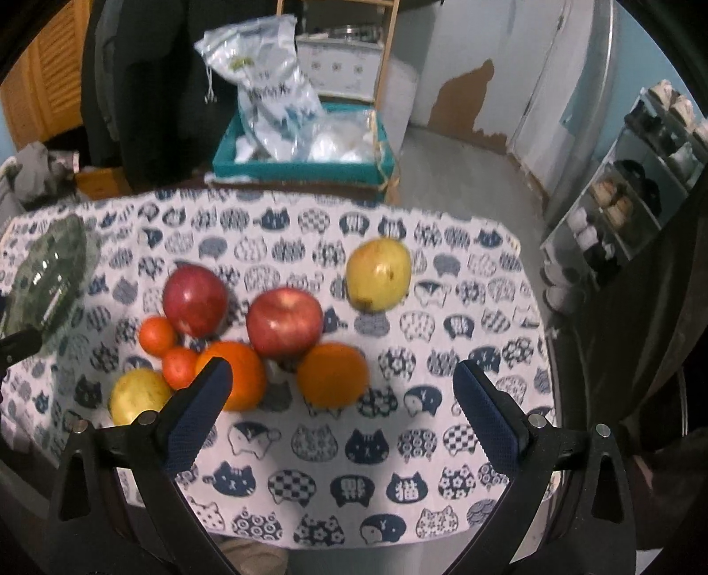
depth at point [303, 58]:
0.502 meters
depth gap point [154, 92] vs point [398, 376]:
0.115 meters
more remote of point [315, 471] and point [328, 329]:
Point [328, 329]
point [214, 106] depth estimate:
0.475 meters
point [328, 329]–point [303, 58] distance:
0.658 meters
point [151, 385] range from camera:
0.183 meters
